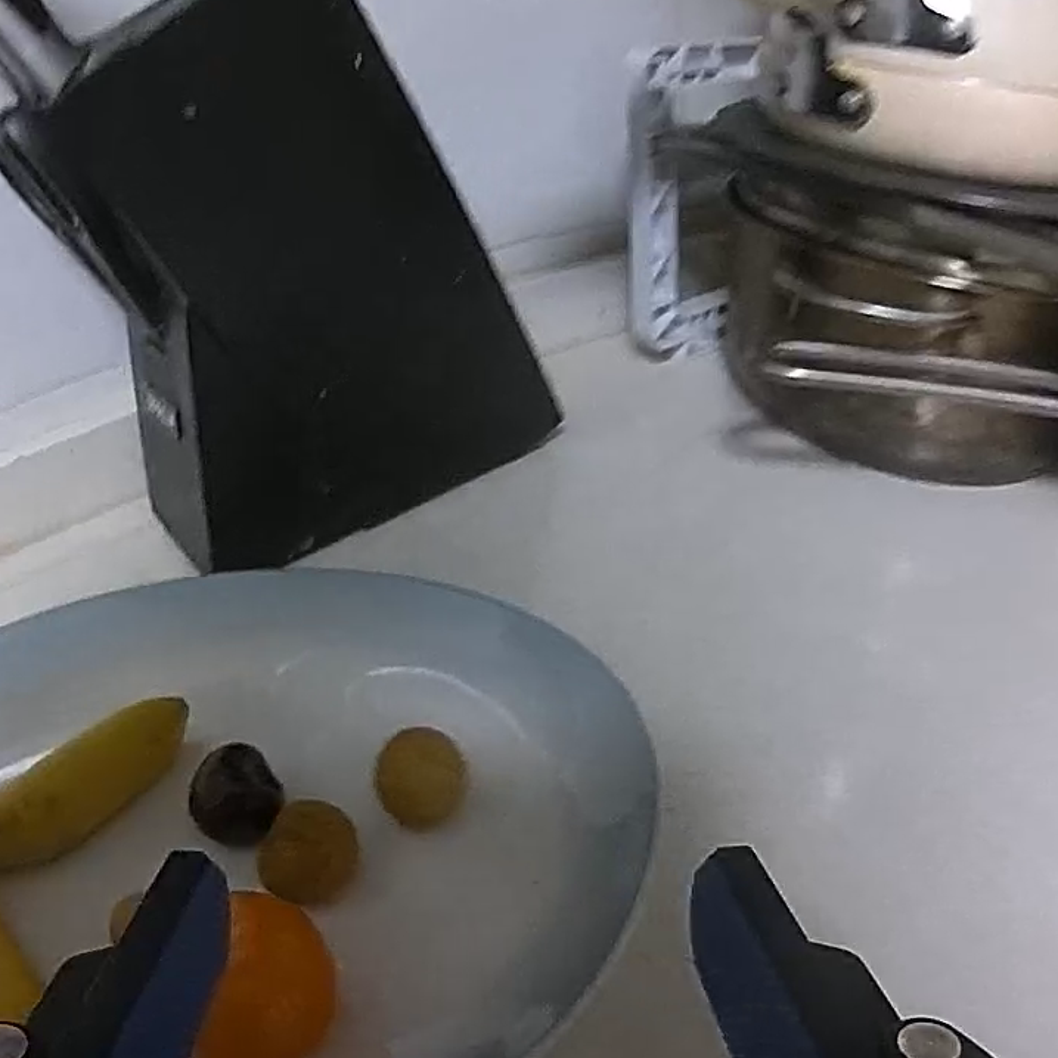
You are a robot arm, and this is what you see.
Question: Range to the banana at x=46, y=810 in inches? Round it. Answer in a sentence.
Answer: It's about 9 in away.

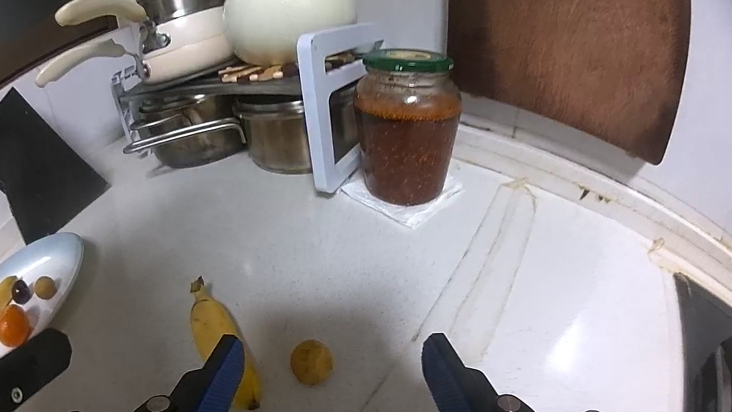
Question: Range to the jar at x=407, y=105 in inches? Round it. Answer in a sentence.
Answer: It's about 10 in away.

